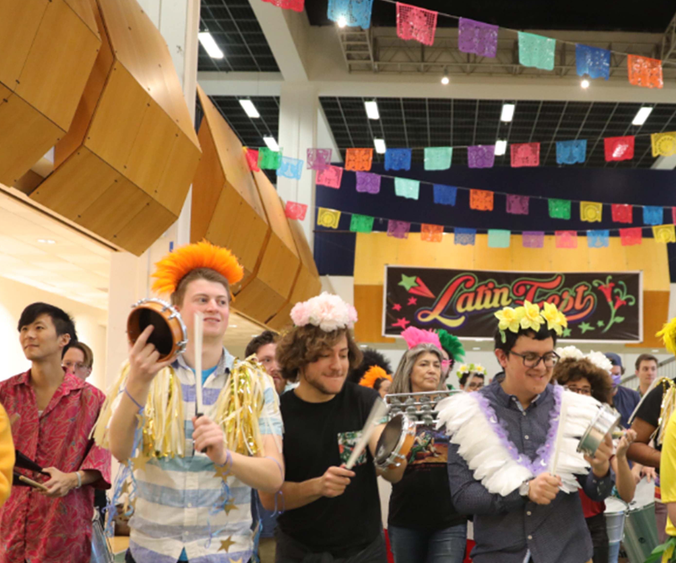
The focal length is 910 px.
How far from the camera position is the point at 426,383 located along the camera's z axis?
179 inches

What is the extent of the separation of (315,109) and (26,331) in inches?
554

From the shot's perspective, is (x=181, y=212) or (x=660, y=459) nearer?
(x=660, y=459)

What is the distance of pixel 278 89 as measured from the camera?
1778 centimetres

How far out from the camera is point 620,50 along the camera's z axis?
54.8 ft

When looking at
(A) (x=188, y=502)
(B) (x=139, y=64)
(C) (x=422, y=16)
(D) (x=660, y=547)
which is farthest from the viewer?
(C) (x=422, y=16)

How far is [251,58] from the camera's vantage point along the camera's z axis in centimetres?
1716

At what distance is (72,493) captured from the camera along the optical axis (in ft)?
12.8

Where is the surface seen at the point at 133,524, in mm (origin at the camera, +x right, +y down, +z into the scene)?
(-633, 757, 2916)

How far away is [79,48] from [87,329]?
15.0 meters

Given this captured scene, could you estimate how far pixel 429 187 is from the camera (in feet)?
61.0

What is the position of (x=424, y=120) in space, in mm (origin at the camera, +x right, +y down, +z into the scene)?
(1869, -3460, 19499)

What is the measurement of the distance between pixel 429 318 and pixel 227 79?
614 cm

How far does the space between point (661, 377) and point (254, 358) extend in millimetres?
2702

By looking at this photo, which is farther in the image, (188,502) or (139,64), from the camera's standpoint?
(139,64)

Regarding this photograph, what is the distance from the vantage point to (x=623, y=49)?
16.7 metres

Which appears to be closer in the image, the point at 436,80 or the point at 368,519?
the point at 368,519

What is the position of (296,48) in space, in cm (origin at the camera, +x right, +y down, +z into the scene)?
(-70, -406, 1607)

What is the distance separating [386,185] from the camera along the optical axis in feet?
61.0

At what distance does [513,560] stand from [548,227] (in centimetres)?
1625

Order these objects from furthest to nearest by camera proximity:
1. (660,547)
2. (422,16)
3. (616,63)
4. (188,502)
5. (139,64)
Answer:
(616,63)
(422,16)
(139,64)
(660,547)
(188,502)

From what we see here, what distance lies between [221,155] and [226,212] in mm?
721

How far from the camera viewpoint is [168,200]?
8.71m
